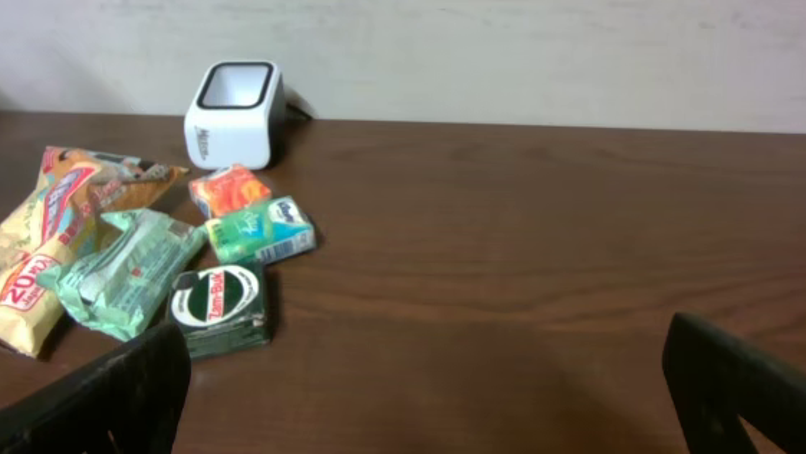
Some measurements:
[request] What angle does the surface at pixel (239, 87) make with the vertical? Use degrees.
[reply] 58 deg
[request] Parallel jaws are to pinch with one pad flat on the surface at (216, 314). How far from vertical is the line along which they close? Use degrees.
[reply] 2 deg
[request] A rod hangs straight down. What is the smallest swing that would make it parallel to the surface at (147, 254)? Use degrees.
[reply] 47 deg
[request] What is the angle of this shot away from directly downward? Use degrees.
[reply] 54 deg
